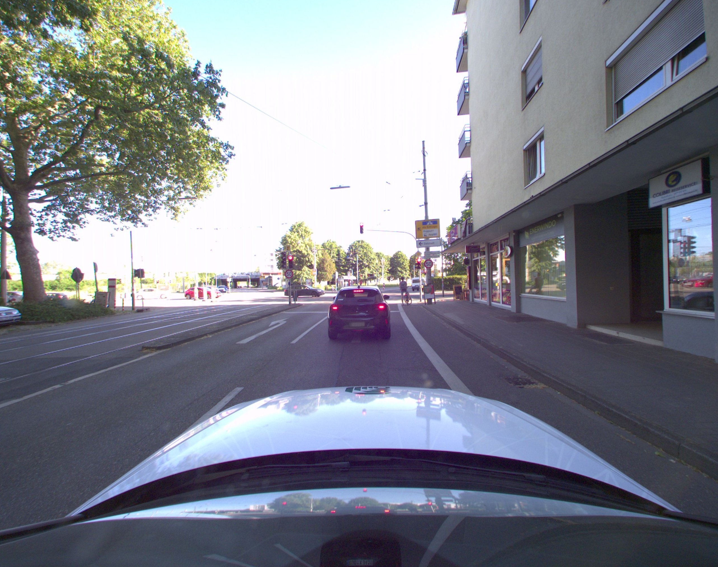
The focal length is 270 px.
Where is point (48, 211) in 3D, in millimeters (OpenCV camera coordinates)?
(-19397, -4466, 17413)

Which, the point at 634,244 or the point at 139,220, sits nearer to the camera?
the point at 634,244

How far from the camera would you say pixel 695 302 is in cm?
438

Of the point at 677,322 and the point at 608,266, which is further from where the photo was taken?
the point at 608,266

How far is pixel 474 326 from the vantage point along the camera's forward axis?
8.15m

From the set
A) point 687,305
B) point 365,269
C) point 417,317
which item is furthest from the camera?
point 365,269

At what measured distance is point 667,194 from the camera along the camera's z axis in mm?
4549

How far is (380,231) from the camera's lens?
2080cm

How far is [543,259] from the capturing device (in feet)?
32.1

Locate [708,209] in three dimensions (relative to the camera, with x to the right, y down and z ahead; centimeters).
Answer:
(518, -109, 395)

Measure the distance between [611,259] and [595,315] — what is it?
1.48 metres

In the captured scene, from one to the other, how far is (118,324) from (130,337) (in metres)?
4.57

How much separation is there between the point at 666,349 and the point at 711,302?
111 cm

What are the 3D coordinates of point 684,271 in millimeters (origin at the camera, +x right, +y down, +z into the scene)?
(5512, -205, 4521)

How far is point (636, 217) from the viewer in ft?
22.8

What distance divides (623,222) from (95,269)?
79.7 feet

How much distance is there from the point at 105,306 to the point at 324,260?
160 ft

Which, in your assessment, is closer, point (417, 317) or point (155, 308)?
point (417, 317)

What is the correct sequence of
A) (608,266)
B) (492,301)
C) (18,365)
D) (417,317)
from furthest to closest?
(492,301) → (417,317) → (608,266) → (18,365)

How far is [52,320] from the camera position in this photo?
1339 cm

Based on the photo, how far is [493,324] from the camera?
8.04 meters

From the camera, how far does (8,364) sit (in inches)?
221

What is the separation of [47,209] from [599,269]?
1066 inches
